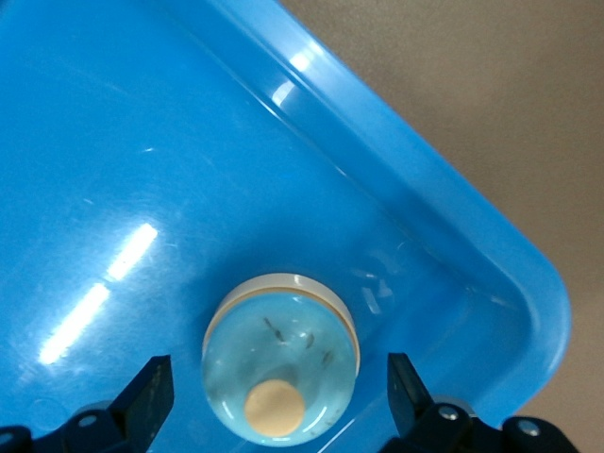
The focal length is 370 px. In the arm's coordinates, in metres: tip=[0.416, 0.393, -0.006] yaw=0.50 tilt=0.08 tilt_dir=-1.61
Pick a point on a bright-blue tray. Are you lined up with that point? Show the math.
Bright-blue tray: at (198, 126)
Where the gripper would land: (280, 360)
Gap right in the image ≈ -0.029 m
Gap up in the image ≈ 0.101 m
Image right, in the arm's axes = (cos(yaw), sin(yaw)) = (cos(0.50), sin(0.50)) = (0.878, 0.479)
Image up, in the arm's axes = (-sin(yaw), cos(yaw)) = (-0.479, 0.878)
Move = gap right × image right + gap up × image up = -0.029 × (0.878, 0.479) + 0.101 × (-0.479, 0.878) = (-0.074, 0.075) m
Target = tip + move = (0.416, 0.393) + (-0.074, 0.075) = (0.342, 0.468) m
Distance to move = √((-0.074)² + 0.075²) = 0.105 m
Lined up (within 0.02 m)? 0.105 ≥ 0.02, so no
